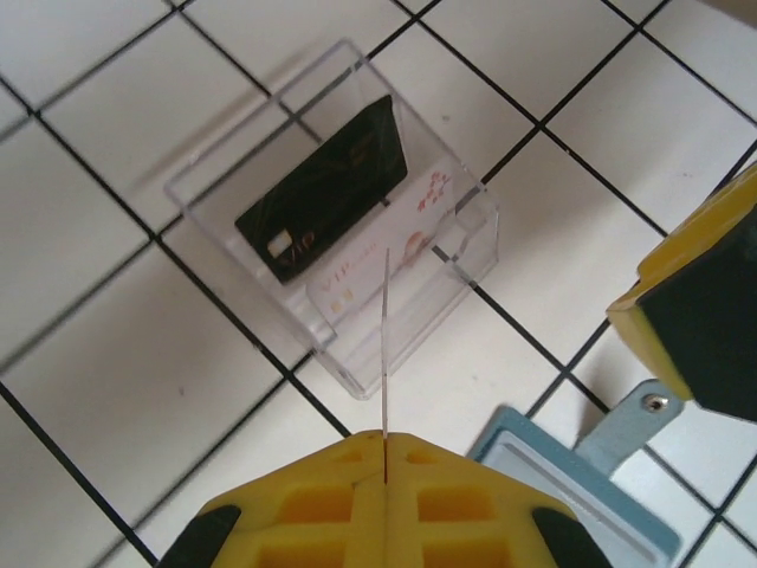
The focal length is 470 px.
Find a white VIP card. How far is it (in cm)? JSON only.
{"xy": [403, 230], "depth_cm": 21.2}
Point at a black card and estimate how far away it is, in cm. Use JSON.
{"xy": [314, 206], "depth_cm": 20.3}
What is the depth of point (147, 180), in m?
0.249
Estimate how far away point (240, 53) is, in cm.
26.9
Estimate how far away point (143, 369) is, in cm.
22.7
